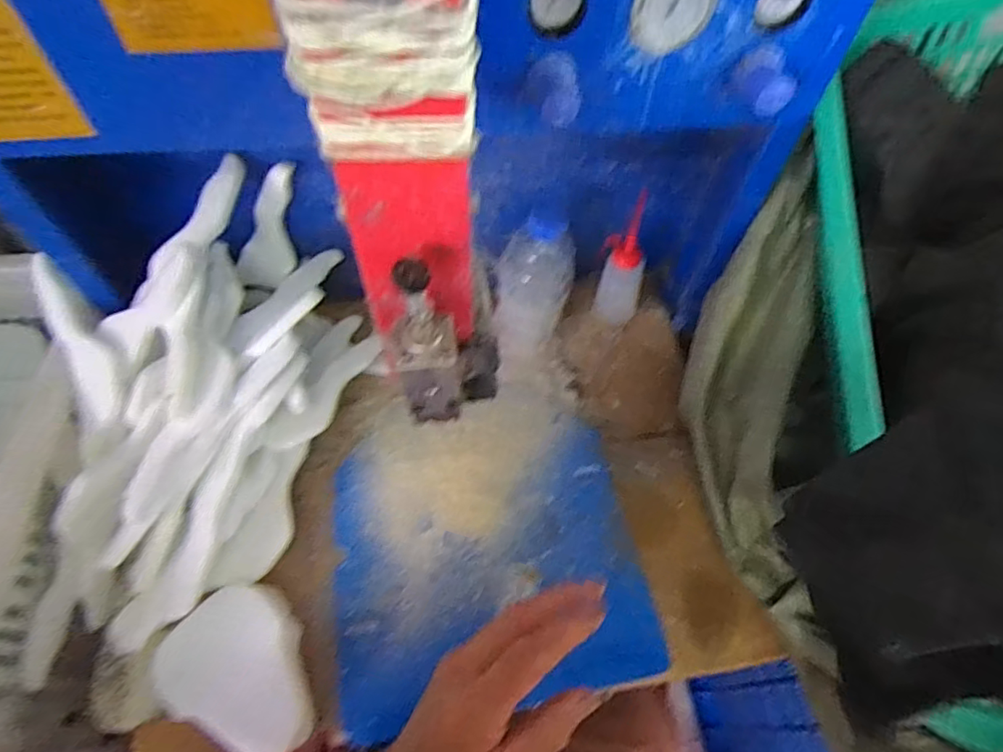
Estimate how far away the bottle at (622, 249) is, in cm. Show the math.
Edge pixels: (644, 189), (612, 325)
True size ≈ 16.6 cm
Size in pixels = √((644 - 612)² + (325 - 189)²) = 140 px
Focal length ≈ 560 px
Depth = focal length · true size / size in pixels = 560 · 16.6 / 140 = 66.4 cm
